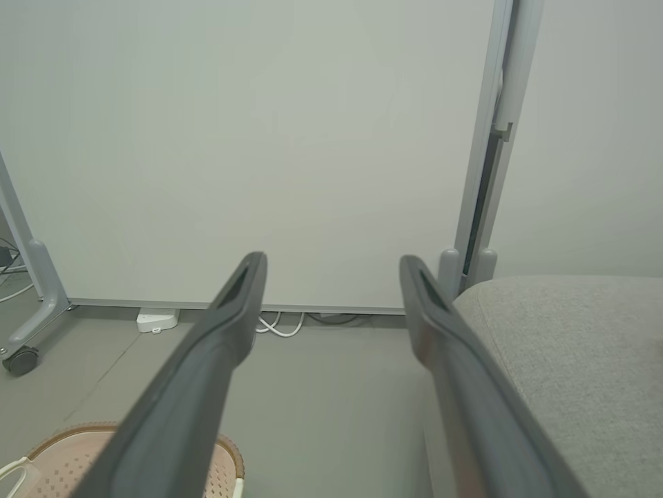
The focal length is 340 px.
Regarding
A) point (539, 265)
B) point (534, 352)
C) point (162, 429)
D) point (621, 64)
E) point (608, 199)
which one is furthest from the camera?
point (539, 265)

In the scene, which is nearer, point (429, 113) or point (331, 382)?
point (429, 113)

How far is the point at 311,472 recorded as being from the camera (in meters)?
0.548

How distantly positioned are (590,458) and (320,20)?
0.638 metres

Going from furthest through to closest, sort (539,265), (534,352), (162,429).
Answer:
1. (539,265)
2. (534,352)
3. (162,429)

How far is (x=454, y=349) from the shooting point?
0.237ft

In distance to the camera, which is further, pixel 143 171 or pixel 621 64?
pixel 143 171

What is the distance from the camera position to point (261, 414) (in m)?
0.644

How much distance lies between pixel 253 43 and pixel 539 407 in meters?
0.634

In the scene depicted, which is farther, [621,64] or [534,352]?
[621,64]

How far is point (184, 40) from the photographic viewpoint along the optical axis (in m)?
0.566

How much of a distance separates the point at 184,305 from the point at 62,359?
291 mm

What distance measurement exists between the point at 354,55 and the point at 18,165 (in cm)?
72.4

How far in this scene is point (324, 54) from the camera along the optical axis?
564 millimetres

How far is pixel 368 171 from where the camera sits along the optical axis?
0.652m

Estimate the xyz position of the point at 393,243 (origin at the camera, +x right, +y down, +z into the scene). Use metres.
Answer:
(0.131, -0.011, 0.720)

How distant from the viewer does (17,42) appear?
0.580m

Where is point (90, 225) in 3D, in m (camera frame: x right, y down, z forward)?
(-0.538, -0.053, 0.744)

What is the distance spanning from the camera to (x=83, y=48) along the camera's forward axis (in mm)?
580

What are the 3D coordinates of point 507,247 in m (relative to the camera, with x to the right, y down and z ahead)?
(0.374, -0.002, 0.708)

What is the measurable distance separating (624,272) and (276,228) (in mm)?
765

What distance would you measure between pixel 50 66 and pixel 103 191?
241mm

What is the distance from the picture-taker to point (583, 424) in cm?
24.0
